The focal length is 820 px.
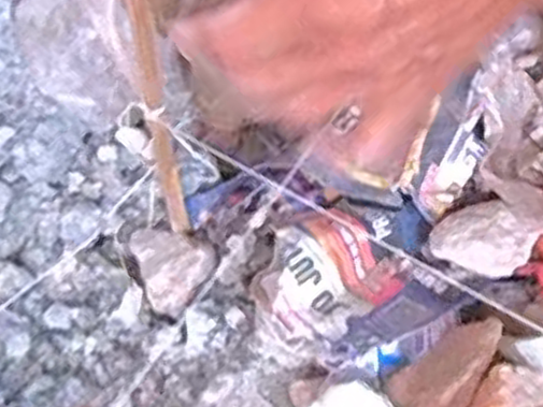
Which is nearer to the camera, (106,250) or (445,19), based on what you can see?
(445,19)

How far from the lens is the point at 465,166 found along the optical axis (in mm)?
395

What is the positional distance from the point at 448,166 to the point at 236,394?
0.485ft

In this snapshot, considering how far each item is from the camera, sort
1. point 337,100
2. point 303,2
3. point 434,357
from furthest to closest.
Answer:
1. point 434,357
2. point 337,100
3. point 303,2

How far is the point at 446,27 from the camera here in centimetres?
26.6

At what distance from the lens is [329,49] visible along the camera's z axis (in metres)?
0.27

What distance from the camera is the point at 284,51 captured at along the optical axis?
26.9cm

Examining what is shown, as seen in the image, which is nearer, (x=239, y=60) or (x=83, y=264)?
(x=239, y=60)

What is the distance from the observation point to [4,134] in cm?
44.2

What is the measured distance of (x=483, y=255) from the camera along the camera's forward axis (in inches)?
14.21

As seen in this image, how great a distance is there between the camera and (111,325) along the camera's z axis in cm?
40.9

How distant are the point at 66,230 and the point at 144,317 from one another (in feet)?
0.22

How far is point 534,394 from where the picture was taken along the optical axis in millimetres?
312

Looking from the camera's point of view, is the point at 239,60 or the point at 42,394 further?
the point at 42,394

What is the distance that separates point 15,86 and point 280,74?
23.9 cm

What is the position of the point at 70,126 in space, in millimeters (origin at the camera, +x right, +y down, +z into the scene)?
(-112, -43, 466)

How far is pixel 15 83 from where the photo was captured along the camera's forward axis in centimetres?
46.8

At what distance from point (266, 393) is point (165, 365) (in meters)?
0.05

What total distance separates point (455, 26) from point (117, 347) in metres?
0.23

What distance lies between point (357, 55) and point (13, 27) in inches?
10.33

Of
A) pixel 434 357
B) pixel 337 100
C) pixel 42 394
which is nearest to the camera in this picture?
pixel 337 100

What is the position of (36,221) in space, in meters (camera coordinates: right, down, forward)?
(-0.124, 0.010, 0.443)

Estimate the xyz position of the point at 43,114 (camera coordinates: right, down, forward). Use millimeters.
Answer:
(-126, -50, 464)
